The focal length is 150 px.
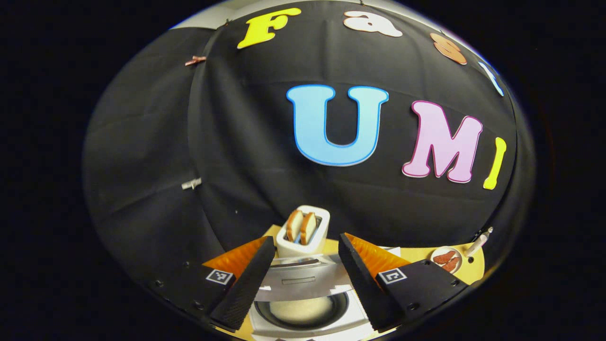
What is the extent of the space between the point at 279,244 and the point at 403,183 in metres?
0.464

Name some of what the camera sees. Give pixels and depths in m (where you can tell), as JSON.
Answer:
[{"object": "light wooden table", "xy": [476, 270]}, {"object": "white rice cooker", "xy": [307, 310]}, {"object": "white toaster", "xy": [302, 249], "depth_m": 0.352}]

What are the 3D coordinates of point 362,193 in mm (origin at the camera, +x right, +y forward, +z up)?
(214, 511, -83)

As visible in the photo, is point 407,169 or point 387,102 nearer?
point 387,102

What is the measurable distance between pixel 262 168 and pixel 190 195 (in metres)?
0.425

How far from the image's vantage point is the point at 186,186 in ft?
1.879

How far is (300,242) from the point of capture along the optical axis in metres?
0.391

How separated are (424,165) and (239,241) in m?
1.004

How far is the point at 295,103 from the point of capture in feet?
1.553

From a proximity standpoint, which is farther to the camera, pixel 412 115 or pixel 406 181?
pixel 406 181

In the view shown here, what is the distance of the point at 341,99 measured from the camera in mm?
423

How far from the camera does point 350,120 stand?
44.1 cm

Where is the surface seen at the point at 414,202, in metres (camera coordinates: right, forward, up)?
(0.423, 0.454, -0.125)

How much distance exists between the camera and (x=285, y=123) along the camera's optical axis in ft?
1.691

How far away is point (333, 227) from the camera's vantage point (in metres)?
0.599

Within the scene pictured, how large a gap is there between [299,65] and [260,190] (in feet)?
1.950

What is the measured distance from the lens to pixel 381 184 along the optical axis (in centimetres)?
47.9

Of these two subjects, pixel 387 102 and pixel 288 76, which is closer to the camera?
pixel 387 102
